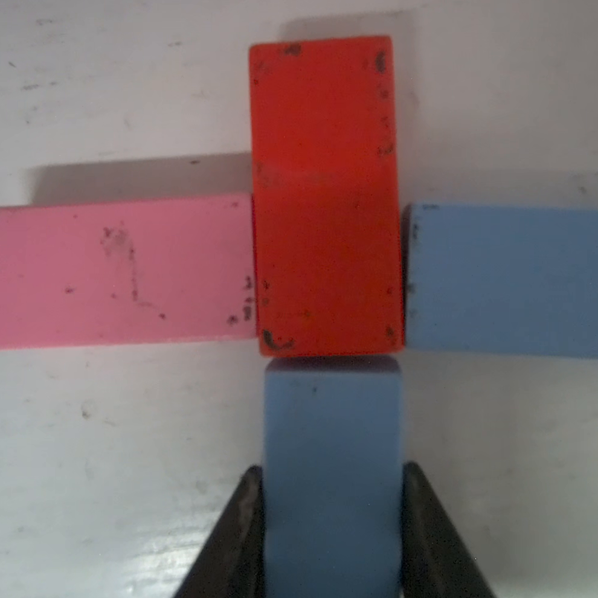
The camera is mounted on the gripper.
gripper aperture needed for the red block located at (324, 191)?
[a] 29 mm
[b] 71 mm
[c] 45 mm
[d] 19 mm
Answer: [a]
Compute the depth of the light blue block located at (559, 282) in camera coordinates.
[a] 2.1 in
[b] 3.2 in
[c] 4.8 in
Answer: [b]
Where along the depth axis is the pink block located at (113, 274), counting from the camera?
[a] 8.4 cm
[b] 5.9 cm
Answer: [a]
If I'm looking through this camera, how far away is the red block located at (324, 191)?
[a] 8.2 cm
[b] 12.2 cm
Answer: [a]
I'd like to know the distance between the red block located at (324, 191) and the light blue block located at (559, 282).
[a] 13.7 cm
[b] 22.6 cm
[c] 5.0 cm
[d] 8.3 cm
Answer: [c]
